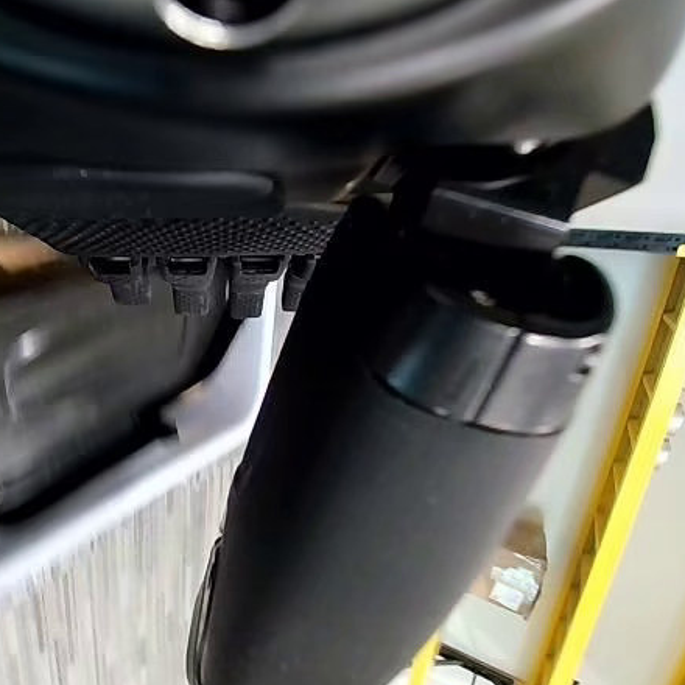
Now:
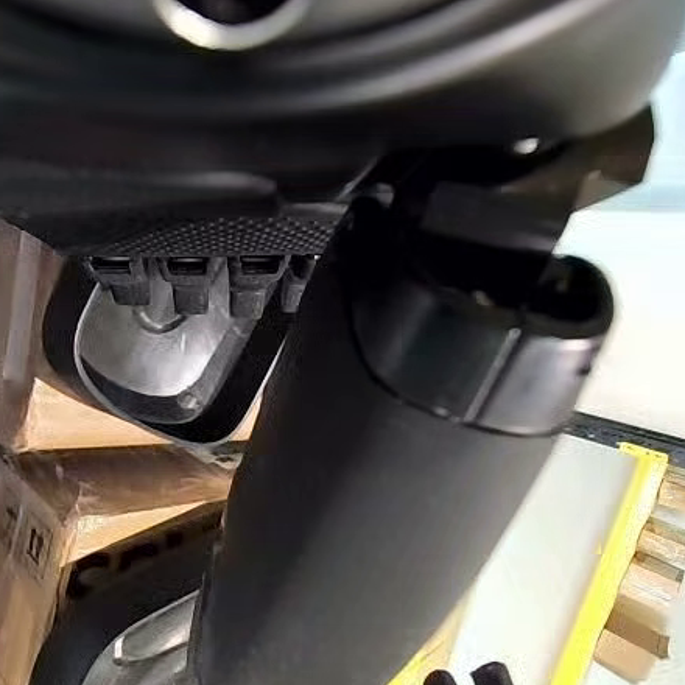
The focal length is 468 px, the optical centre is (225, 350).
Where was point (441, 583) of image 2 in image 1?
on the gripper
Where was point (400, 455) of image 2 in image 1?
on the gripper
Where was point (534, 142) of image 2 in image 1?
on the gripper
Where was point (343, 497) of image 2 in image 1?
on the gripper
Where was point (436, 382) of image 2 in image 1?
on the gripper
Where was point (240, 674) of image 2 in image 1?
on the gripper
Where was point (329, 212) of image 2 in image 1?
on the gripper
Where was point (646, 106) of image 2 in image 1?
on the gripper
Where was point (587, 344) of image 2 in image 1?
on the gripper
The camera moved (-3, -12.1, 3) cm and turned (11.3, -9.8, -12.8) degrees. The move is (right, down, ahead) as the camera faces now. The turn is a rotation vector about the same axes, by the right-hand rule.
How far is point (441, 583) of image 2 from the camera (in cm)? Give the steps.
Same point in image 1: it moves with the camera, so can't triangulate
Estimated depth ≈ 6.3 cm
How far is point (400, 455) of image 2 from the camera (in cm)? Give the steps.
Same point in image 1: it moves with the camera, so can't triangulate
Estimated depth ≈ 5.4 cm
